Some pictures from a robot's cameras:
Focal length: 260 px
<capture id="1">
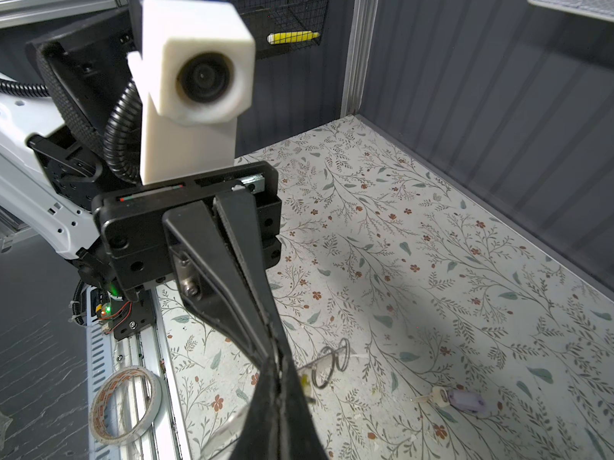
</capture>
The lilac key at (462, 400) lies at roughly 15.7 inches from the camera.
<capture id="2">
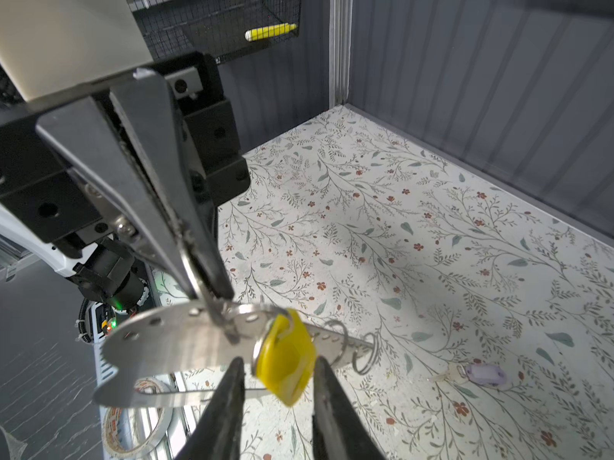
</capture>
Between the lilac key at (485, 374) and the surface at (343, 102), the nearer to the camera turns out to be the lilac key at (485, 374).
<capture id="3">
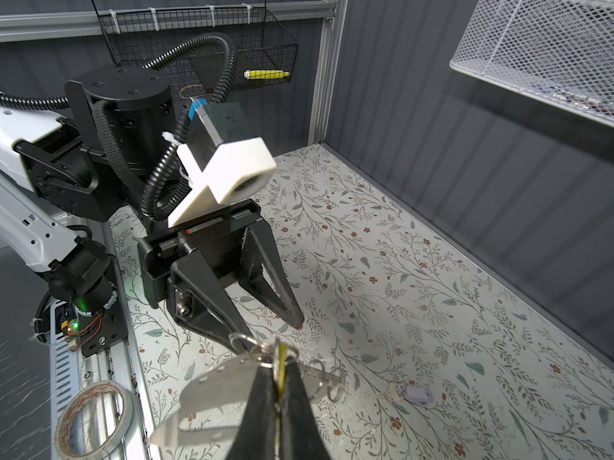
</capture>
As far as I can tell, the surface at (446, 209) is 27.8 inches from the camera.
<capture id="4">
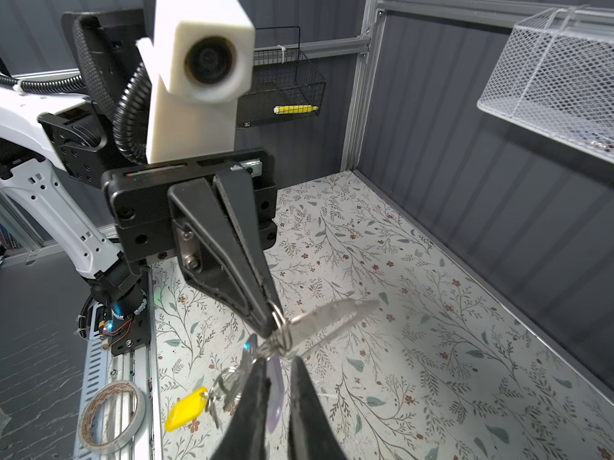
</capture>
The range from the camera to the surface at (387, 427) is 17.2 inches.
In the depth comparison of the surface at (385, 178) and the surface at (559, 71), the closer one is the surface at (559, 71).
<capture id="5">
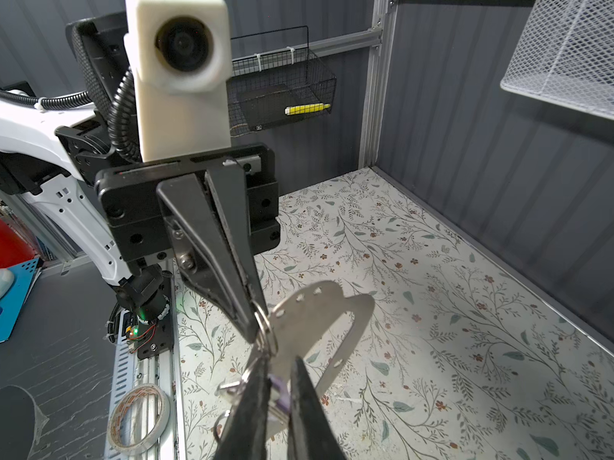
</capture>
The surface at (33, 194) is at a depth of 13.3 inches.
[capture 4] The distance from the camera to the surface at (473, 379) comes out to 19.6 inches.
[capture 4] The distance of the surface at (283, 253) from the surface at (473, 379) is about 17.5 inches.
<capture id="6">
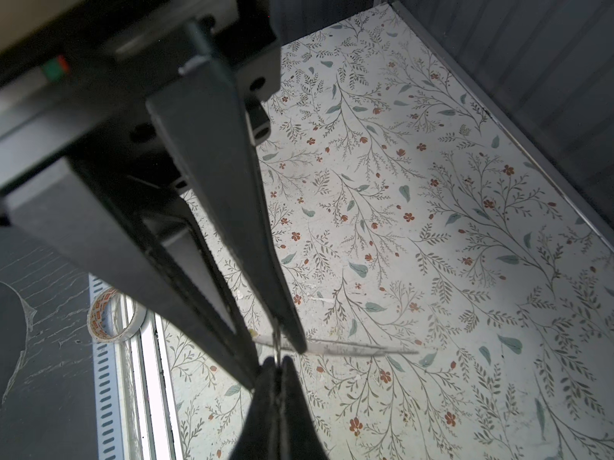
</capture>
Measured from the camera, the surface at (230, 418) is 14.9 inches away.
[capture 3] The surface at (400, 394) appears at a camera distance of 17.5 inches.
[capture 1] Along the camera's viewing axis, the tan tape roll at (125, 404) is 14.6 inches out.
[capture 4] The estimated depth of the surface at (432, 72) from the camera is 25.4 inches.
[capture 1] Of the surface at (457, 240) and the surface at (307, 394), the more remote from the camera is the surface at (457, 240).
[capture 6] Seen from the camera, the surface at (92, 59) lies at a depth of 2.1 inches.
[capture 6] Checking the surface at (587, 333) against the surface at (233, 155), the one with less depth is the surface at (233, 155).
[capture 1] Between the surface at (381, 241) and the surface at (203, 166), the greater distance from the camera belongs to the surface at (381, 241).
